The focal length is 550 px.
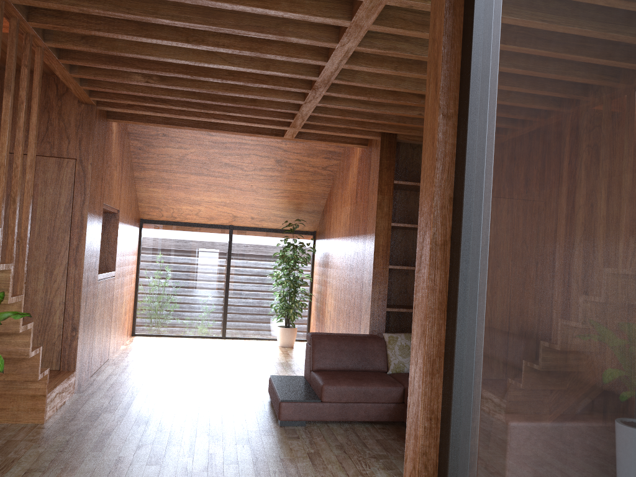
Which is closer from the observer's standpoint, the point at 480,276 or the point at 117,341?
the point at 480,276

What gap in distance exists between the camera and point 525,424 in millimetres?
1094

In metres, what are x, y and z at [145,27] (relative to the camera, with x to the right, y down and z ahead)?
(-0.96, -1.14, 2.92)

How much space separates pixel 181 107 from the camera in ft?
14.1

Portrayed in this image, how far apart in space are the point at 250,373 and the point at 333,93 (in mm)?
3017

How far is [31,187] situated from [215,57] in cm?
130

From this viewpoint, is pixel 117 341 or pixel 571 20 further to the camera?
pixel 117 341

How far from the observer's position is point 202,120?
467 cm

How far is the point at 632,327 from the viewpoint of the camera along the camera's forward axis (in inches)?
32.7

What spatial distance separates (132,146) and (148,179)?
587 mm

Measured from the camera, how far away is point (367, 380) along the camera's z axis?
4.04m

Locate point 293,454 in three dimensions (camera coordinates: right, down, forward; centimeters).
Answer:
(-20, 128, 330)

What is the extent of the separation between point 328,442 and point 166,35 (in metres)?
2.63

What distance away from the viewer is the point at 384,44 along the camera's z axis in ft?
9.47

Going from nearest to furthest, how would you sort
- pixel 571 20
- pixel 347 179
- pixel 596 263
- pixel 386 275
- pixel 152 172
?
pixel 596 263 → pixel 571 20 → pixel 386 275 → pixel 347 179 → pixel 152 172

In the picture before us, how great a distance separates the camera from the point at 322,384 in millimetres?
3914

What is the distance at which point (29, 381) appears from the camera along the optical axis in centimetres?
357

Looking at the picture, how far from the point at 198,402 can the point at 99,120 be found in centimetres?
244

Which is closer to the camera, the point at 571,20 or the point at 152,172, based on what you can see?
the point at 571,20

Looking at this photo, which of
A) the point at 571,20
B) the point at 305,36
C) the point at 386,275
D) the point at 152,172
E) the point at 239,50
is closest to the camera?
the point at 571,20

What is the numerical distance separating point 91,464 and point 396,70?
277 cm

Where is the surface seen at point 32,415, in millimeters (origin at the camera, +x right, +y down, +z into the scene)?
(-1909, 1125, 3571)

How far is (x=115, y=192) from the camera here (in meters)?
5.45
